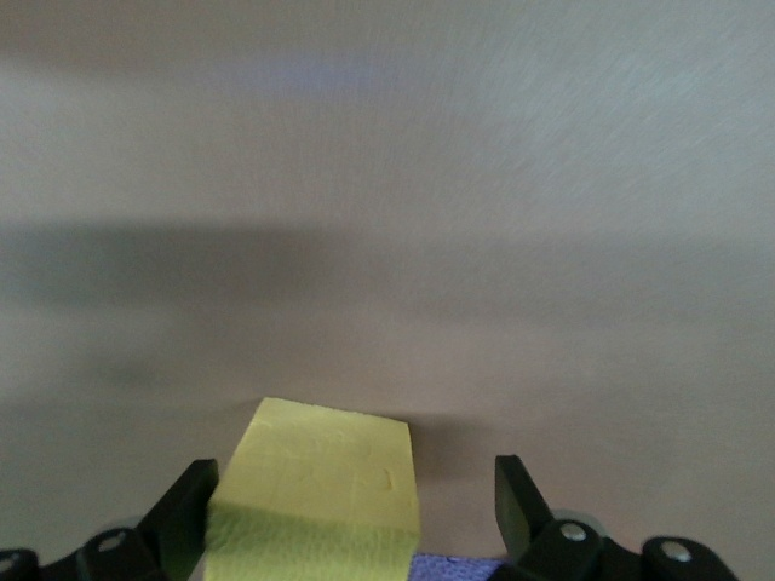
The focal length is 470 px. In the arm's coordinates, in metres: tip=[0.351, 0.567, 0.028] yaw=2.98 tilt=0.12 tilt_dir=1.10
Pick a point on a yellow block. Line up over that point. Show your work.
Yellow block: pixel (321, 483)
Where the gripper would land: (359, 462)
Offset right in the image ≈ -0.009 m
Offset up in the image ≈ 0.006 m (as if seen from straight overhead; perspective puts the point's pixel below the landing spot)
Image right, in the arm's axes = (cos(yaw), sin(yaw)) = (cos(2.98), sin(2.98)) = (-0.987, 0.161)
Image up, in the arm's axes = (-sin(yaw), cos(yaw)) = (-0.161, -0.987)
Move = offset right × image right + offset up × image up = -0.009 × (-0.987, 0.161) + 0.006 × (-0.161, -0.987) = (0.008, -0.007) m
Target = tip + move = (0.351, 0.567) + (0.008, -0.007) = (0.359, 0.560) m
Distance to move = √(0.008² + (-0.007)²) = 0.011 m
Lined up before the move (within 0.02 m)? 0.011 < 0.02, so yes
